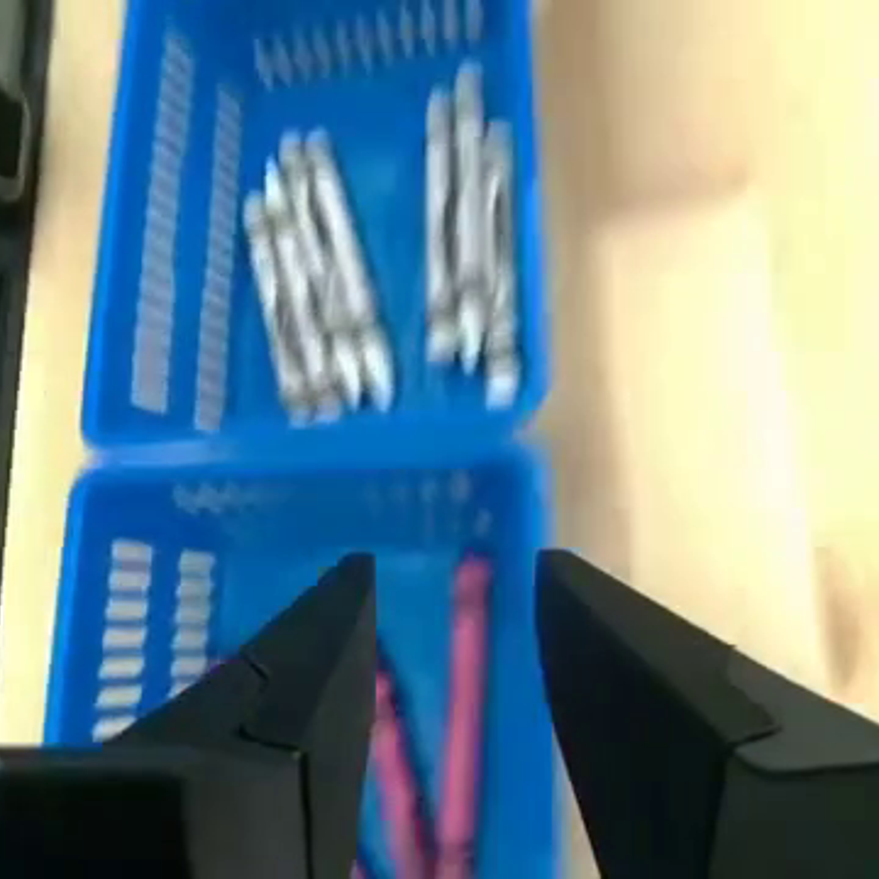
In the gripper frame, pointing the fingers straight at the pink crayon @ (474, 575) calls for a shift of 11 millimeters right and 47 millimeters down.
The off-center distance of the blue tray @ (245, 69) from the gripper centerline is 58 millimeters left.
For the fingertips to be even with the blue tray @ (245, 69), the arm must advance 188 millimeters.
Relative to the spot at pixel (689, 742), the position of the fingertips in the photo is higher.
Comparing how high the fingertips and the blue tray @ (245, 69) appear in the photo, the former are lower.
